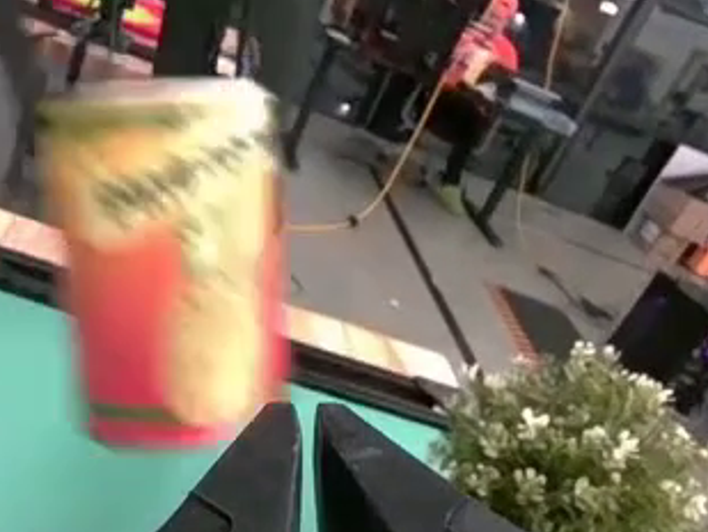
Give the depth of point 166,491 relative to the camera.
Roughly 52.6 centimeters
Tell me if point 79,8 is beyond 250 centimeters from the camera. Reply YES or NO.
NO
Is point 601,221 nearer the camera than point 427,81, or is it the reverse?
Point 427,81
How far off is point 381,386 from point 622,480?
Roughly 38.0 centimeters
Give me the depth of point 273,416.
Roughly 9.9 centimeters
